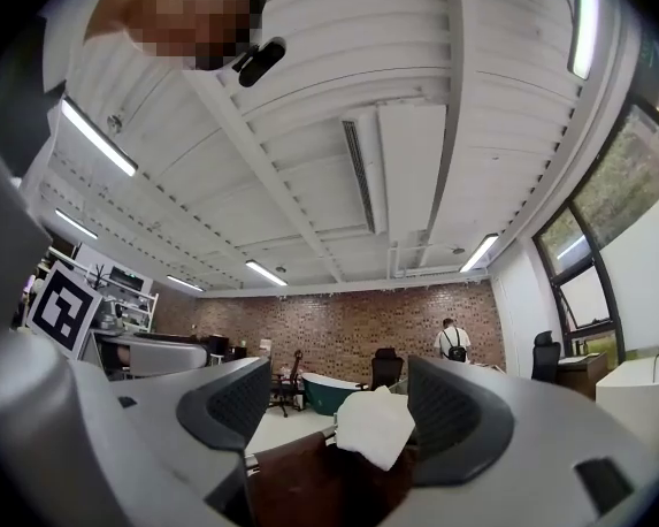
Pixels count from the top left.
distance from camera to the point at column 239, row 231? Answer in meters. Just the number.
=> 2.77
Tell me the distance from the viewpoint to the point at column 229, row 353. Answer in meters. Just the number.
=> 3.83
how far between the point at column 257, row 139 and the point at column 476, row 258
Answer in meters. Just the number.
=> 3.37
